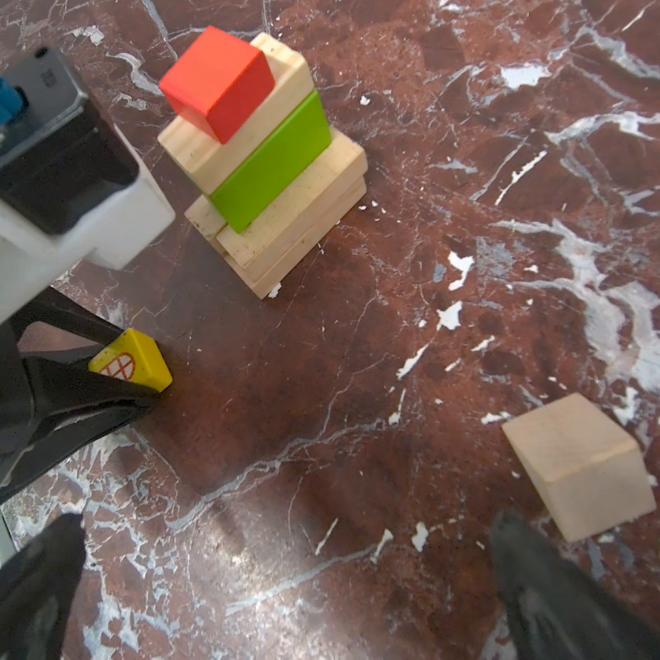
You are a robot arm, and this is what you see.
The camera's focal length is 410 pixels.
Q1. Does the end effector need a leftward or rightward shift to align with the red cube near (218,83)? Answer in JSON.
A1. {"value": "left"}

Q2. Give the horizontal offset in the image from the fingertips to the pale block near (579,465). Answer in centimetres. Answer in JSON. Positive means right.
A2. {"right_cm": 9.4}

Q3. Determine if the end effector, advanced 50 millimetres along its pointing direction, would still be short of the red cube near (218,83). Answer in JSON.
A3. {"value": true}

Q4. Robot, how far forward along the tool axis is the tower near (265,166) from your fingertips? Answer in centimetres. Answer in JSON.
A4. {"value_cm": 11.7}

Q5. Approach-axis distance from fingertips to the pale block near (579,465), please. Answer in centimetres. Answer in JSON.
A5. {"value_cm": 3.0}

